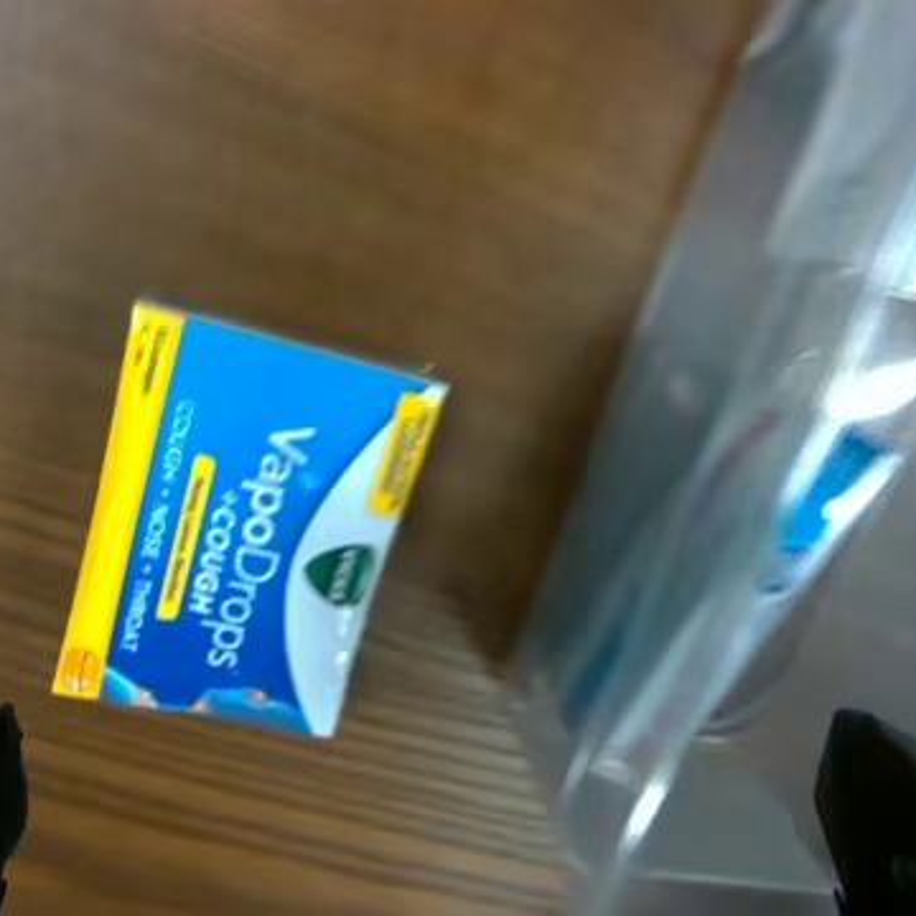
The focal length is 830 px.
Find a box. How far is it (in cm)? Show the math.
Location: (268, 433)
Opposite edges: (98, 498), (382, 559)
Size in the image = √((382 - 98)² + (559 - 498)²) = 290 px
Physical size ≈ 7.5 cm
Distance = focal length · physical size / size in the image = 830 · 7.5 / 290 = 21.5 cm
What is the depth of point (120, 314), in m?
0.222
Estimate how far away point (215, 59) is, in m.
0.206
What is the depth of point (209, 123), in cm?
21.1
